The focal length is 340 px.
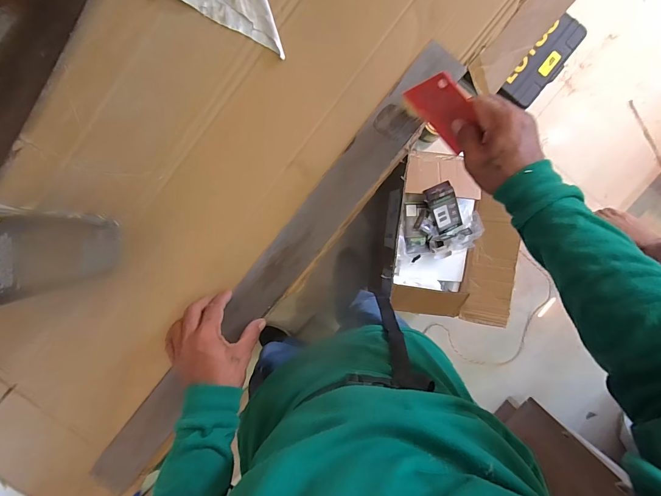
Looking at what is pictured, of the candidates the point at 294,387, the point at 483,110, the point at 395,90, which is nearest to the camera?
the point at 483,110

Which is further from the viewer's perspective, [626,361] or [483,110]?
[483,110]

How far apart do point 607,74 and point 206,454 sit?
1629 millimetres

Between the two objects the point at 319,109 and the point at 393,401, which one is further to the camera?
the point at 319,109

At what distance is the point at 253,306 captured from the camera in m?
0.511

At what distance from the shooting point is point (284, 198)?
1.645 ft

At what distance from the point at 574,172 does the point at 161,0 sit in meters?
1.441

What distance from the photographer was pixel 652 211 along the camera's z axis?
1.250 meters

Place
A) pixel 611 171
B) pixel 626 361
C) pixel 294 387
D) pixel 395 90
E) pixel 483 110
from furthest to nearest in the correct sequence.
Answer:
pixel 611 171 > pixel 395 90 > pixel 294 387 > pixel 483 110 > pixel 626 361

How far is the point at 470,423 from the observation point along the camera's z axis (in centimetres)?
32.7

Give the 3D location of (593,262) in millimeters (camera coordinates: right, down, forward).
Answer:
(239, 14, 312)

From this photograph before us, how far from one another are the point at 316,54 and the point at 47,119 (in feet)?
1.233

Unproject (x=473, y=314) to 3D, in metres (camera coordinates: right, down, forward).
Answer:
(0.431, 0.198, 1.030)

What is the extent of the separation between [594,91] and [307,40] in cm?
128.2

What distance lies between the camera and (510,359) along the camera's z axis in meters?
1.332

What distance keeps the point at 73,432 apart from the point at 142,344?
190 millimetres

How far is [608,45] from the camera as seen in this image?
118.8 cm

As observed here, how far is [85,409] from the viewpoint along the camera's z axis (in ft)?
1.725

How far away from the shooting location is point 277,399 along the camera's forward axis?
42.8 cm

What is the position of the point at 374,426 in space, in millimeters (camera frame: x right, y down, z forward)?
(39, 156, 300)

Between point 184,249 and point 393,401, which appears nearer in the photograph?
point 393,401

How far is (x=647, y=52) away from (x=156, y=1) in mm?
1543

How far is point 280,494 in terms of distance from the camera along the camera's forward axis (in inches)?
9.66
